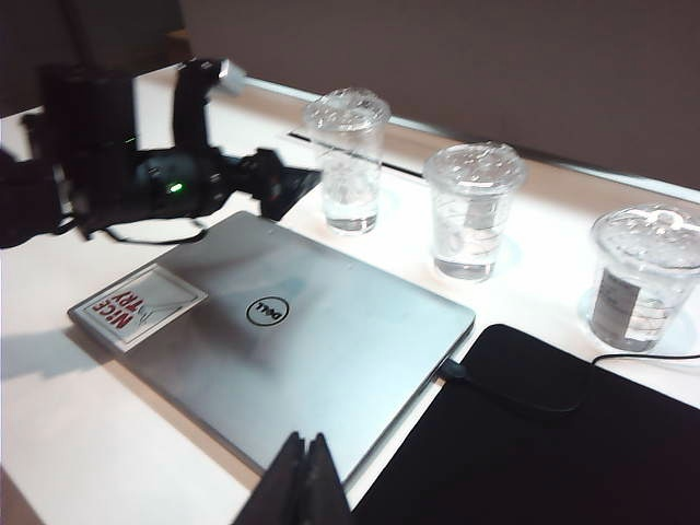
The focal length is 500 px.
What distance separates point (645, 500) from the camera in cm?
33.4

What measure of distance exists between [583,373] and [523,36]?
0.45m

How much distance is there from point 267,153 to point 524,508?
32.3cm

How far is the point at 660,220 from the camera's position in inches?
16.26

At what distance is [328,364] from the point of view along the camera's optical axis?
416 mm

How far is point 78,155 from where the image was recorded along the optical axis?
1.077ft

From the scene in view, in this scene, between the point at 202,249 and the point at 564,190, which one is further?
the point at 564,190

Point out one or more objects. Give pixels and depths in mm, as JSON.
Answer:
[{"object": "laptop", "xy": [296, 351], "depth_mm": 429}, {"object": "coffee cup", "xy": [351, 164], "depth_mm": 540}]

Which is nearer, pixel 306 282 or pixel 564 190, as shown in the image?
pixel 306 282

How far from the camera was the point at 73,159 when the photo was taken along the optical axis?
1.081 ft

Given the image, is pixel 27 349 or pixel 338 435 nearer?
pixel 338 435

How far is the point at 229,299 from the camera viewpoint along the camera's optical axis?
19.14 inches

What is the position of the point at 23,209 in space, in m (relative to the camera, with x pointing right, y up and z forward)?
(-0.215, 0.033, 0.323)

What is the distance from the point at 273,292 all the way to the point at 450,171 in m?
0.21

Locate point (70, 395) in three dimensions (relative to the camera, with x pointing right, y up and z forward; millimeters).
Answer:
(-241, -114, 422)

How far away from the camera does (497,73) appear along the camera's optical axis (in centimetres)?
70.4

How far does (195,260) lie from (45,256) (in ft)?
0.64

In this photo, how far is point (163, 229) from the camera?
0.62m
